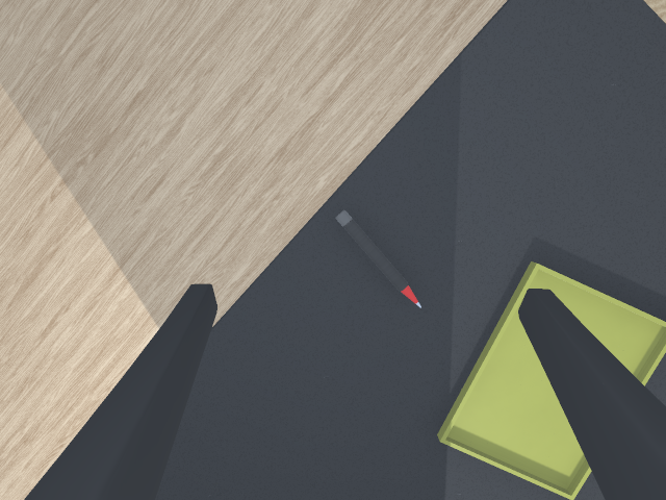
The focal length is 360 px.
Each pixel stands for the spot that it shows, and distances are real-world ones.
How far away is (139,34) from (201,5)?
19.4 centimetres

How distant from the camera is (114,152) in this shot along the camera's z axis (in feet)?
3.458

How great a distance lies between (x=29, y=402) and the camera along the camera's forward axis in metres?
1.175

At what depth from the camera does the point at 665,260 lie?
0.357 metres

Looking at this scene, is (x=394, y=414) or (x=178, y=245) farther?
(x=178, y=245)

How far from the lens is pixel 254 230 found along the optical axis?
3.505ft

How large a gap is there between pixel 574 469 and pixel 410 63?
0.967 m

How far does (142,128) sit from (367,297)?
981 mm

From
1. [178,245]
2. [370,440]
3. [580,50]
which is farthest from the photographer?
[178,245]

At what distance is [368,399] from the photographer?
1.279ft

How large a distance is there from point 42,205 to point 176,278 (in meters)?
0.461

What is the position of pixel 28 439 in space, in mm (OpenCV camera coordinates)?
(-1021, 633, 1193)

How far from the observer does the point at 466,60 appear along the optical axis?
0.340m

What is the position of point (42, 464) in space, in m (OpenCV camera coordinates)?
(-0.984, 0.723, 1.204)

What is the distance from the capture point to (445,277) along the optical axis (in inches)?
14.50

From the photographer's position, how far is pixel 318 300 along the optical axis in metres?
0.377

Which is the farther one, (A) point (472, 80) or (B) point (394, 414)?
(B) point (394, 414)

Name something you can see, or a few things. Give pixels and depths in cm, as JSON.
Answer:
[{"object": "tray", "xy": [520, 396], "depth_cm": 37.9}]
